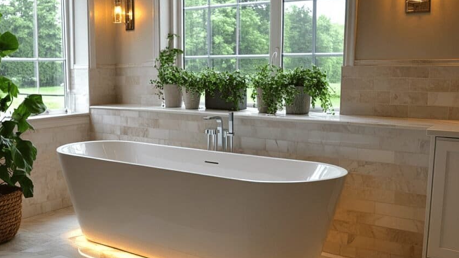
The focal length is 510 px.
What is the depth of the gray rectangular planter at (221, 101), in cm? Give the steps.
Edge pixels: (205, 102), (246, 99)
Physical size ≈ 34.4 cm
Size in pixels = √((246 - 205)² + (102 - 99)²) = 41 px
Distance = focal length · physical size / size in pixels = 510 · 34.4 / 41 = 427.9 cm
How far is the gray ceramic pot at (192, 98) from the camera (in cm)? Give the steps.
Edge pixels: (191, 89), (191, 109)
Physical size ≈ 17.7 cm
Size in pixels = 109 - 89 = 20 px
Distance = focal length · physical size / size in pixels = 510 · 17.7 / 20 = 451.4 cm
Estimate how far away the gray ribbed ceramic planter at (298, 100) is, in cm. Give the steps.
Edge pixels: (298, 86), (298, 115)
Physical size ≈ 21.4 cm
Size in pixels = 115 - 86 = 29 px
Distance = focal length · physical size / size in pixels = 510 · 21.4 / 29 = 376.3 cm
